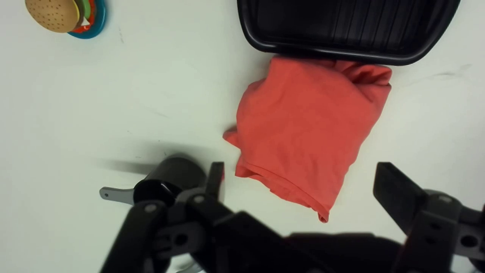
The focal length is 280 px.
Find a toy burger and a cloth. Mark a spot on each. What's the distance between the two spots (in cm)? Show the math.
Toy burger: pixel (74, 17), depth ≈ 37.9 cm
Cloth: pixel (310, 108), depth ≈ 36.0 cm
Gap in the image plane ≈ 34.1 cm
Depth gap = 37.9 − 36.0 = 1.9 cm
Distance = √(gap in the image plane² + depth gap²) = √(34.1² + 1.9²) = 34.2 cm
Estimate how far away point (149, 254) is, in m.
0.088
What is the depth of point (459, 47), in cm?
36.7
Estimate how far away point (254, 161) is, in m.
0.432
